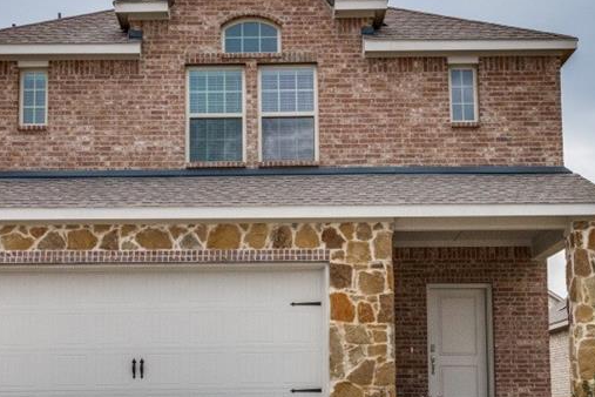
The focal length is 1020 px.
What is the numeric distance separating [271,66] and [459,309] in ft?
16.0

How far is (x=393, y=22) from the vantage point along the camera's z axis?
16621 mm

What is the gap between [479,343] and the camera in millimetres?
16311

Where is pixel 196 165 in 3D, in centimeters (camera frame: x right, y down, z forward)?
(-151, -50, 1522)

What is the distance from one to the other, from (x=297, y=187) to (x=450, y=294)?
3607mm

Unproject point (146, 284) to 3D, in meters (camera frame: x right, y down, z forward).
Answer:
(-2.04, 1.16, 13.65)

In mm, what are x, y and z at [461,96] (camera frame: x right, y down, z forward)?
(2495, -1539, 15725)

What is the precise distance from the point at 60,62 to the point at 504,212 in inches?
276

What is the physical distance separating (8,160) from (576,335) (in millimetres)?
8560

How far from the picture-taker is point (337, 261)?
537 inches

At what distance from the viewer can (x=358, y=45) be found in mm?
15759

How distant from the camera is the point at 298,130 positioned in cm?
1553

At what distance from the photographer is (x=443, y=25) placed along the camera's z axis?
16.5m

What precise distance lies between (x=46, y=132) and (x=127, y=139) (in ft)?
4.05

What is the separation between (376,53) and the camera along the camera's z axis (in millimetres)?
15622

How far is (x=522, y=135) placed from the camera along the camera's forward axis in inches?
611

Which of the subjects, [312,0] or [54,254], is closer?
[54,254]

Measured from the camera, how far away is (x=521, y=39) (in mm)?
15653

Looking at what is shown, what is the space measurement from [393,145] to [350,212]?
89.1 inches
